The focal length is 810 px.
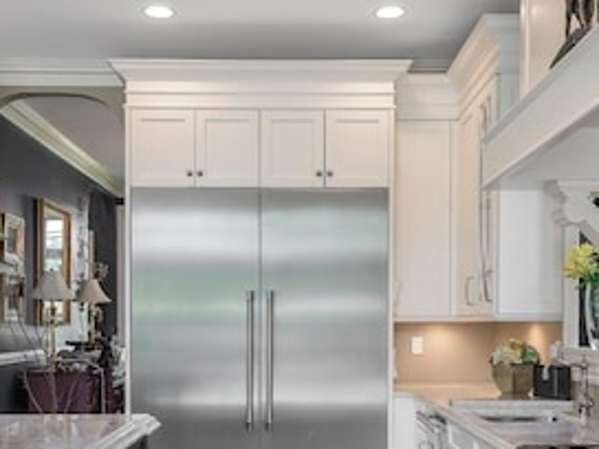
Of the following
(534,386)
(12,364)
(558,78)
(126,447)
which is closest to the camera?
(558,78)

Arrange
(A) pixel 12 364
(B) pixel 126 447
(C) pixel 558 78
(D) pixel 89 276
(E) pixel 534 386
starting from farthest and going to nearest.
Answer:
(D) pixel 89 276, (A) pixel 12 364, (E) pixel 534 386, (B) pixel 126 447, (C) pixel 558 78

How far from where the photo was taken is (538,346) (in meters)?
4.41

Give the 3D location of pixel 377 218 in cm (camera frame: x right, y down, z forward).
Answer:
(43, -2, 448)

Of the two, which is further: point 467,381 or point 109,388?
point 109,388

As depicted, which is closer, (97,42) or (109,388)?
(97,42)

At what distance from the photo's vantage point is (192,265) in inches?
174

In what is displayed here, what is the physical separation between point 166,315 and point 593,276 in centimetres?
225

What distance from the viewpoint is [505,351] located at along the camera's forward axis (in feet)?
13.3

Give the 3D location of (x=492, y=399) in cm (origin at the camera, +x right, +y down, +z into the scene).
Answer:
(92, 84, 378)

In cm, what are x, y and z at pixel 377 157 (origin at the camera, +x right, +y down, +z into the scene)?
(43, -36, 453)

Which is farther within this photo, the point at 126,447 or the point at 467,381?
the point at 467,381

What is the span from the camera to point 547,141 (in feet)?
6.77

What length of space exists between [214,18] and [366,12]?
2.54 feet

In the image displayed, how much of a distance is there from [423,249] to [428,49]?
114 centimetres

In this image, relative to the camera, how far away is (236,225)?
445 cm

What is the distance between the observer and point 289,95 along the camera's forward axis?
456 cm

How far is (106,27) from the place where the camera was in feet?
14.4

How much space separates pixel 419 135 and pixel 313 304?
117 centimetres

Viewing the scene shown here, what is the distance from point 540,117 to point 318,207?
241 centimetres

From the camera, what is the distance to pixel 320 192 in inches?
177

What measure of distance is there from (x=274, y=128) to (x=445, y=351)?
167 centimetres

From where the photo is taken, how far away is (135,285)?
4.41 meters
